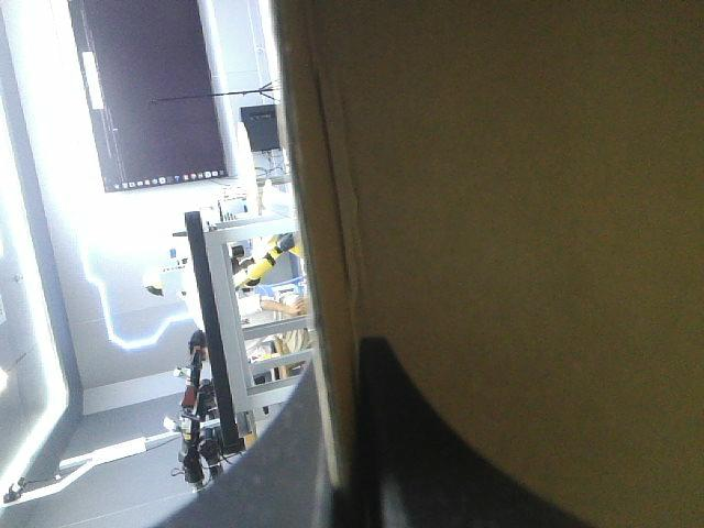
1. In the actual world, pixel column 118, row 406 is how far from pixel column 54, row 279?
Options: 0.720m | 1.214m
1.214m
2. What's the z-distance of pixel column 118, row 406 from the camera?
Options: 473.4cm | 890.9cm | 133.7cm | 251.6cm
473.4cm
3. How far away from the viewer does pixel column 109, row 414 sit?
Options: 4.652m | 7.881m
4.652m
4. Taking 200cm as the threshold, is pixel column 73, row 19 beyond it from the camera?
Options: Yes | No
Yes
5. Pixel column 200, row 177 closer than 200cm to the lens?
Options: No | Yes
No
